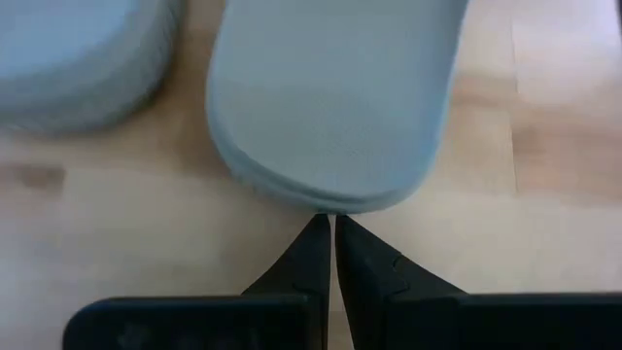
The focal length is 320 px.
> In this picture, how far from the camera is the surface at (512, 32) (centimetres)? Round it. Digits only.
16
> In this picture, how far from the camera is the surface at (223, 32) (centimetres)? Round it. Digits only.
9
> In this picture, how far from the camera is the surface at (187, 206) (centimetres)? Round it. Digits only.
12
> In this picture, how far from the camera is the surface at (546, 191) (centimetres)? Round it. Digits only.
14
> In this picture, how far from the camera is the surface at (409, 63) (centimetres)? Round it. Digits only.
10
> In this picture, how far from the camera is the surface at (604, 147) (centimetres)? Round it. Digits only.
15
